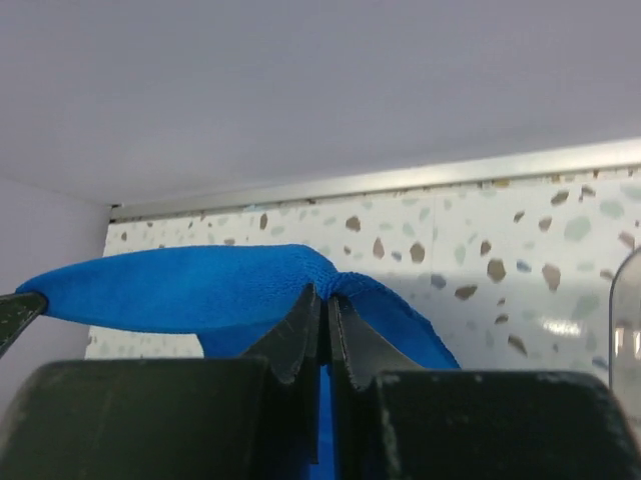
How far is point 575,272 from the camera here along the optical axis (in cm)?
29.4

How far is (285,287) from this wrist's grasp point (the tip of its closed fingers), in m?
0.02

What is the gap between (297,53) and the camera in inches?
9.02

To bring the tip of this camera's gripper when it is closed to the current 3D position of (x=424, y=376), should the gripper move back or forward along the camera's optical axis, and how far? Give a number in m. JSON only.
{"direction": "back", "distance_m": 0.116}

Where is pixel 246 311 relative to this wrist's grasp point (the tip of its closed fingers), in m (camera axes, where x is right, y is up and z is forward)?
(-0.035, -0.011, 0.027)

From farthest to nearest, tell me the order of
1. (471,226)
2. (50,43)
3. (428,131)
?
(471,226), (428,131), (50,43)

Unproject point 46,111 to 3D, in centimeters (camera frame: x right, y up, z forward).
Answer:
(-24.3, 11.6, 33.5)

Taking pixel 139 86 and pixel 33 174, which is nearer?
pixel 139 86

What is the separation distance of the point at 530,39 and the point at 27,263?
2.495 ft

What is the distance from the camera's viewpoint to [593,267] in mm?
288

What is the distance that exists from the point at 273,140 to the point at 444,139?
0.15 m

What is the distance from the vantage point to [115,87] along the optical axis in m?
0.28

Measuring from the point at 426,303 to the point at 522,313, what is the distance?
0.08 meters

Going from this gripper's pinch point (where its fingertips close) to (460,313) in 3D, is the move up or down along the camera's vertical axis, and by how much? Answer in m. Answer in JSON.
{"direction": "down", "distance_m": 0.040}

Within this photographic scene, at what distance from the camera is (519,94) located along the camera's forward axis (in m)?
0.25

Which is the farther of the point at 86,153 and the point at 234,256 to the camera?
the point at 86,153

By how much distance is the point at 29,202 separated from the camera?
0.65m

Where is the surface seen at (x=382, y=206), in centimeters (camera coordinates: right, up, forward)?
(5.4, 4.0, 39.6)

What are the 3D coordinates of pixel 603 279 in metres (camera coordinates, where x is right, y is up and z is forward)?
(0.200, -0.024, 0.283)

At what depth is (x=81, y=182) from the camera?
58.0 centimetres

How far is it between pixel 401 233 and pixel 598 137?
0.17 metres

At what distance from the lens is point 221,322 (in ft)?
0.61

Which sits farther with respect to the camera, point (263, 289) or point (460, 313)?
point (460, 313)

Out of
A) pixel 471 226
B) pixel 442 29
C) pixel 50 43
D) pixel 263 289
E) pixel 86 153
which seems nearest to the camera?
pixel 263 289

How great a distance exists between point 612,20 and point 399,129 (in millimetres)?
154

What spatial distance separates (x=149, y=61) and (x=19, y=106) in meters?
0.17

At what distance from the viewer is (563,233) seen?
0.30m
